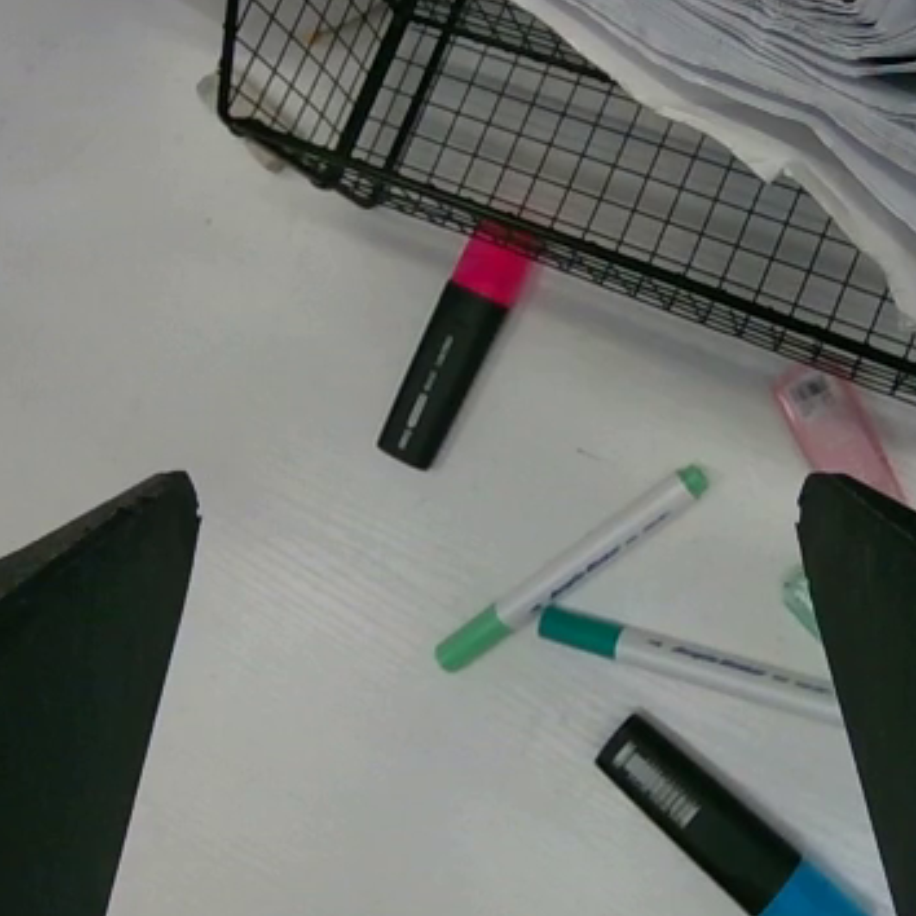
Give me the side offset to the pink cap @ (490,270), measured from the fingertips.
Left: 0.1 inches.

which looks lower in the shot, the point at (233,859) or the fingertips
The point at (233,859).

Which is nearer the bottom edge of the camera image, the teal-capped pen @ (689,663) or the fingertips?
The teal-capped pen @ (689,663).

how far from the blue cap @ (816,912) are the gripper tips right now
10.6 inches.

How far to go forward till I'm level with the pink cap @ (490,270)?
8.0 inches.

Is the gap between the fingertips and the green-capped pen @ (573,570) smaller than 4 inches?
No.

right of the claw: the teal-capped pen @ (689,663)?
Yes.

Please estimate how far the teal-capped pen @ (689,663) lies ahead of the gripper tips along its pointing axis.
2.9 inches.

